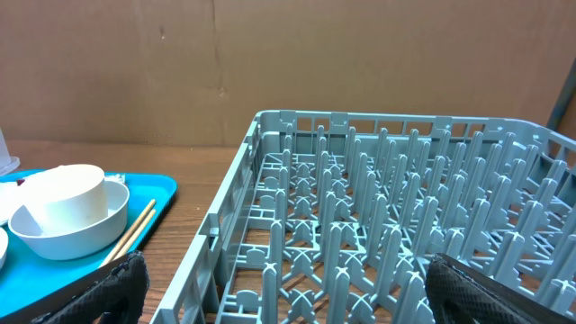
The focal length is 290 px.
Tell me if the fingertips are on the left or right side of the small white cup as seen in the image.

right

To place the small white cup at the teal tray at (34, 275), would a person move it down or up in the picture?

down

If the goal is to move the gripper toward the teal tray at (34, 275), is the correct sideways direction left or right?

left

